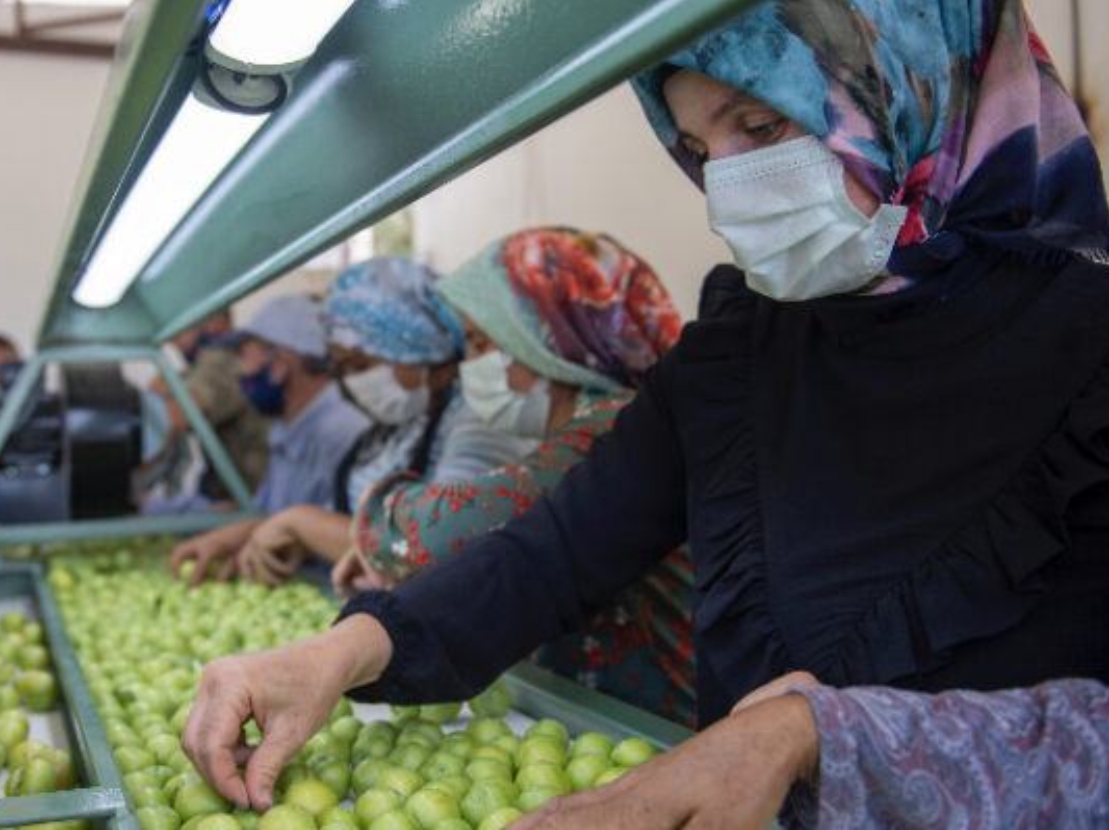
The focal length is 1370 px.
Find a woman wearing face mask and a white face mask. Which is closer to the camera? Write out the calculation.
Woman wearing face mask: pixel (566, 400), depth ≈ 188.6 cm
White face mask: pixel (797, 221), depth ≈ 108.5 cm
Compare the depths: 108.5 < 188.6
Closer to the camera: white face mask
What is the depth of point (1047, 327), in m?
1.097
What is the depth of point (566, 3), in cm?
88.7
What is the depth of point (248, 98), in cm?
110.7
